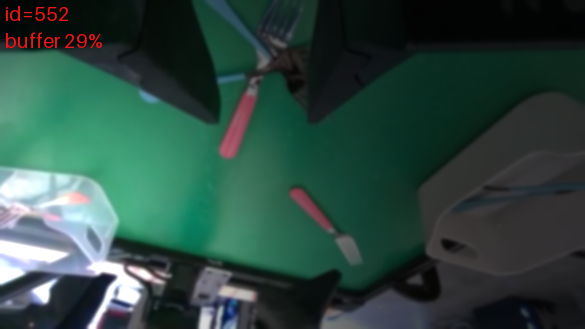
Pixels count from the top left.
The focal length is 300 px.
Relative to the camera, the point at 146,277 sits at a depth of 572 mm.
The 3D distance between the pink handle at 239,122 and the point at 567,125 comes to 283 mm.
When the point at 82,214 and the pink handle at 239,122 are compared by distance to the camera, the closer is the pink handle at 239,122.
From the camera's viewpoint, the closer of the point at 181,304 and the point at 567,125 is the point at 567,125.
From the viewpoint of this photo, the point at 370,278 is 577 mm away.
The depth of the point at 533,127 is 253 mm.
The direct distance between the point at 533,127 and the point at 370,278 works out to 417 mm.
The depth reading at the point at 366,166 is 351 mm.
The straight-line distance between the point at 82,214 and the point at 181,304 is 230 mm.
